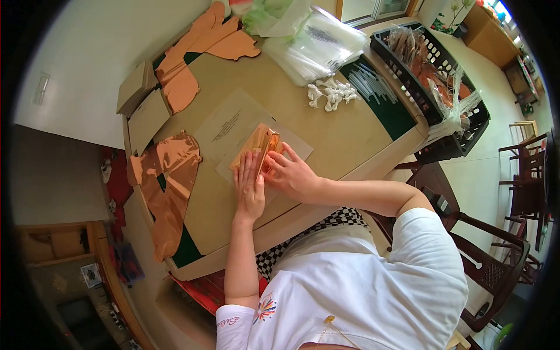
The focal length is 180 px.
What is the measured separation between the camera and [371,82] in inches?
15.93

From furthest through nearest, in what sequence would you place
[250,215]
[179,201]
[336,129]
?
[179,201] > [336,129] > [250,215]

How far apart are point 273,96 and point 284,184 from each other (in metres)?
0.232

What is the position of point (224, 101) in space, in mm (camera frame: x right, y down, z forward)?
(-166, -198, 447)

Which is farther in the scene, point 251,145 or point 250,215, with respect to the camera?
point 251,145

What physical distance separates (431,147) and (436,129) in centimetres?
11.4

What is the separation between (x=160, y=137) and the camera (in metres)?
0.473

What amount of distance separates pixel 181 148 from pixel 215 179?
0.492 ft

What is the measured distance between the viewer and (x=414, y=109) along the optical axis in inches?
15.15

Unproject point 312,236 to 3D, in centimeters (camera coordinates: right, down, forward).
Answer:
(7.9, 18.0, 48.9)

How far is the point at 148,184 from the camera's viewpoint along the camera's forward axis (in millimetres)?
479

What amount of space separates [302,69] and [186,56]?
462 mm

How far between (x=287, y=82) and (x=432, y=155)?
22.09 inches

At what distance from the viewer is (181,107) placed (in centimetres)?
47.1

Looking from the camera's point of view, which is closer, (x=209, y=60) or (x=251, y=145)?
(x=251, y=145)

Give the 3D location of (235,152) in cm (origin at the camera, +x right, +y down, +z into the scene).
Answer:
(-12.2, -5.3, 43.2)

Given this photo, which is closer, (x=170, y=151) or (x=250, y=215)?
(x=250, y=215)

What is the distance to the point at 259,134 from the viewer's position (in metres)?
0.417

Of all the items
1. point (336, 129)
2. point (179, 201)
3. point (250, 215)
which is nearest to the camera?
point (250, 215)

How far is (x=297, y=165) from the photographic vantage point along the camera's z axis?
1.196ft

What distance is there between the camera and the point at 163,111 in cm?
44.8

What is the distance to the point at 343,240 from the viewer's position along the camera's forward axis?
1.386 feet

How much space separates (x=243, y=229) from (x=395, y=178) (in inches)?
44.56
